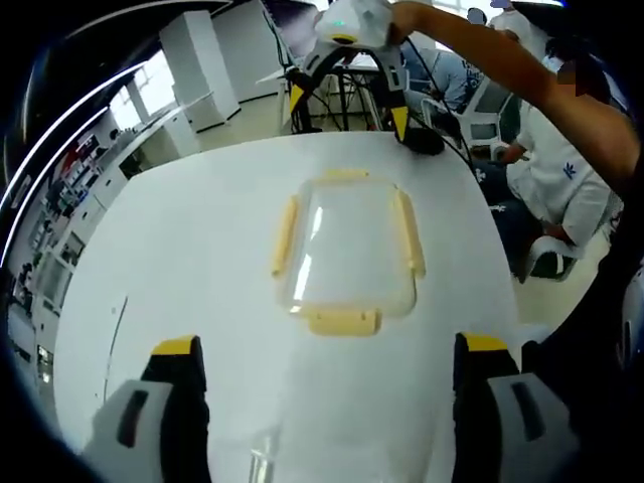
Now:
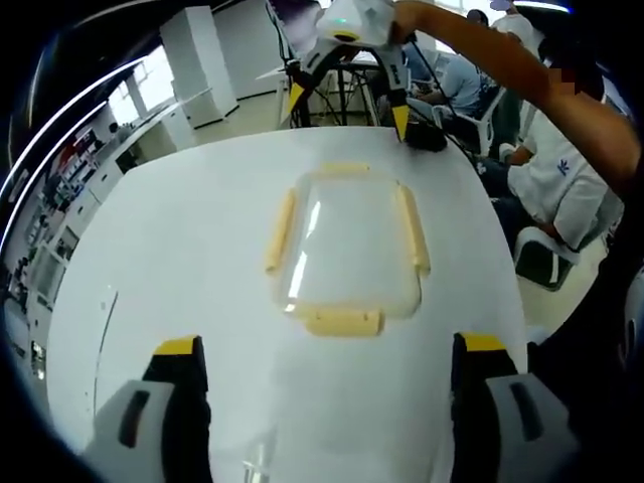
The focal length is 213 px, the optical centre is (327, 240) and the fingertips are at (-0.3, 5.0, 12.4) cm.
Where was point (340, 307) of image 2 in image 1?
[339, 308]
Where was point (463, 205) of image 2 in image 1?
[462, 210]
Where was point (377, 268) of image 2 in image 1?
[375, 271]
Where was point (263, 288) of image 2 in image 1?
[268, 291]
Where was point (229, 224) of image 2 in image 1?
[235, 231]
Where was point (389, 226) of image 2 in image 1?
[387, 231]
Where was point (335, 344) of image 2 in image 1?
[336, 343]
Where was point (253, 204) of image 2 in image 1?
[257, 211]
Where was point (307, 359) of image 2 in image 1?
[310, 357]
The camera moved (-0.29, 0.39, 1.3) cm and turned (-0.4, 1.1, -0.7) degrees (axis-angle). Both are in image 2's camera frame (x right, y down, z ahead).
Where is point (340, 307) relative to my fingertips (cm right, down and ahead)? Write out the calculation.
Same point in image 1: (339, 308)
Lens distortion: small
Without the rotation = (339, 308) rotated by (0.4, -1.1, 0.7) degrees = (334, 306)
Parallax in x = 334 - 340 = -6 px, too small to triangulate
Depth ≈ 18.5 cm
Right of the camera ≈ 1.2 cm
Down from the camera ≈ 6.0 cm
Offset = (right, down, depth) - fingertips = (1.2, 6.0, 18.5) - (-0.3, 5.0, 12.4) = (1.5, 1.0, 6.1) cm
Between the fingers? no
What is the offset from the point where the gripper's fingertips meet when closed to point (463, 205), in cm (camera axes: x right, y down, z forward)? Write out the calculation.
Same point in image 1: (462, 210)
Lens distortion: too large to triangulate
Depth ≈ 24.0 cm
Right of the camera ≈ 18.3 cm
Down from the camera ≈ -4.7 cm
Offset = (right, down, depth) - fingertips = (18.3, -4.7, 24.0) - (-0.3, 5.0, 12.4) = (18.6, -9.7, 11.6) cm
Between the fingers? no
